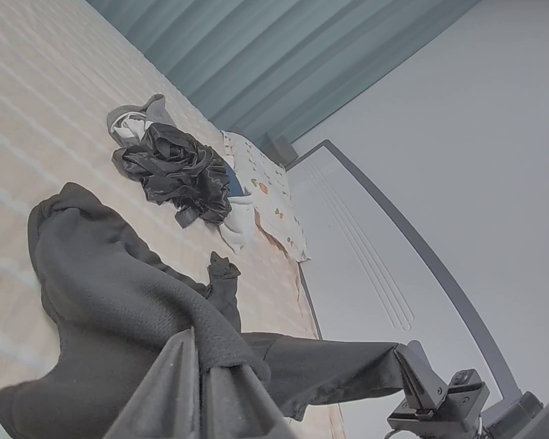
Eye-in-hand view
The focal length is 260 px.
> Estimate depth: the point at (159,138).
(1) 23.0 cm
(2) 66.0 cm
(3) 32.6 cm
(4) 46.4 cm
4
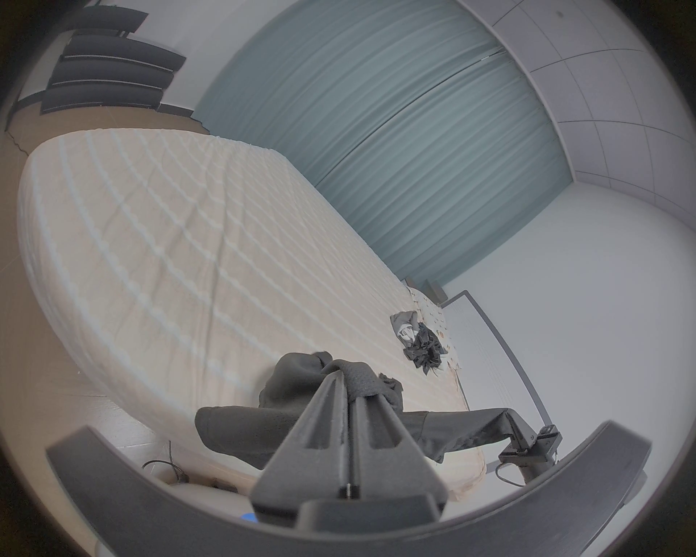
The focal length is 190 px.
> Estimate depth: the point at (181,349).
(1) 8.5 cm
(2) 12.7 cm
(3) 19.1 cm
3
